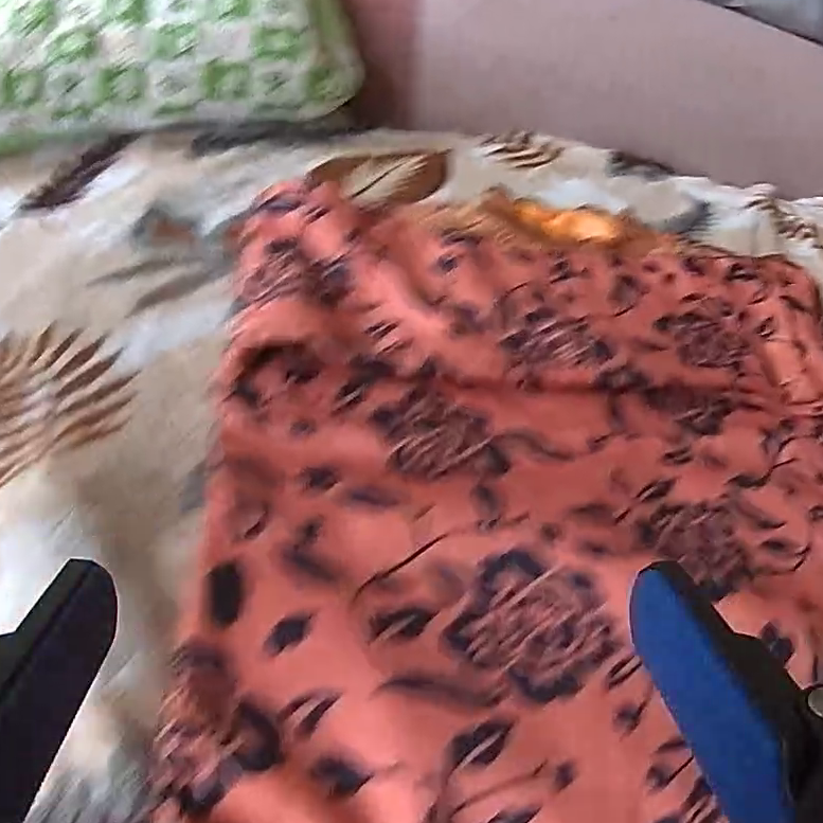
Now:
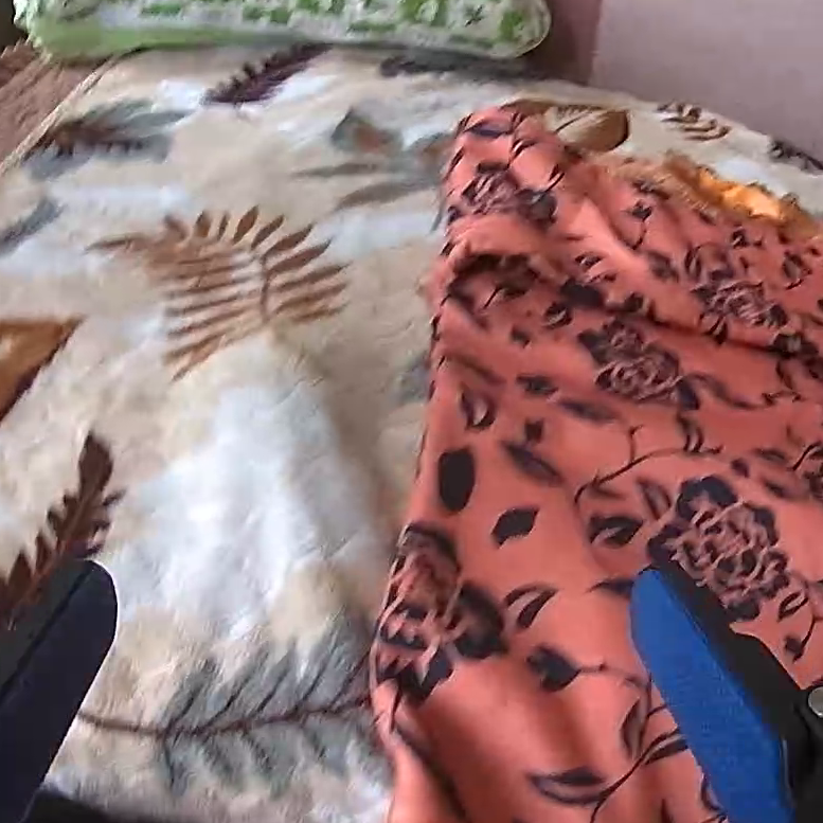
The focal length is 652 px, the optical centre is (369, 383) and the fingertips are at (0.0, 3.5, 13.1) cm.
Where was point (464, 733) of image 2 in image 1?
out of view
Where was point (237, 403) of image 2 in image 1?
[16, 539]
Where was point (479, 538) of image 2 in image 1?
[252, 651]
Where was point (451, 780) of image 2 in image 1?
out of view
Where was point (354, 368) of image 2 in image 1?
[130, 487]
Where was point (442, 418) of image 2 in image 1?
[213, 531]
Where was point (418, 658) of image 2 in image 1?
[194, 778]
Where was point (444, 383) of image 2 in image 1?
[218, 492]
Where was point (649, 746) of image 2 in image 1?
out of view
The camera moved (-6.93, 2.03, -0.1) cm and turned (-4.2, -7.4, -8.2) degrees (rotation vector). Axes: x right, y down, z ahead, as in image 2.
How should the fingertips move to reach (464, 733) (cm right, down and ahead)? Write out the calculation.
Same point in image 1: out of view, so can't triangulate
Depth ≈ 19.6 cm
Right of the camera ≈ 3.2 cm
Down from the camera ≈ 11.8 cm
From the fingertips = (right, down, depth) - fingertips = (3.2, 11.8, 19.6) - (0.0, 3.5, 13.1) = (3.2, 8.3, 6.5) cm
Between the fingers? no
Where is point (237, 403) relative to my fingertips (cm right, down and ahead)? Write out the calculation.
Same point in image 1: (16, 539)
Lens distortion: too large to triangulate
Depth ≈ 26.2 cm
Right of the camera = (x - centre x) * depth / focal length = (237 - 369) * 26.2 / 652 = -5.3 cm
Down from the camera = (y - centre y) * depth / focal length = (403 - 383) * 26.2 / 652 = 0.8 cm
From the fingertips = (right, down, depth) - fingertips = (-5.3, 0.8, 26.2) - (0.0, 3.5, 13.1) = (-5.3, -2.7, 13.1) cm
Between the fingers? no
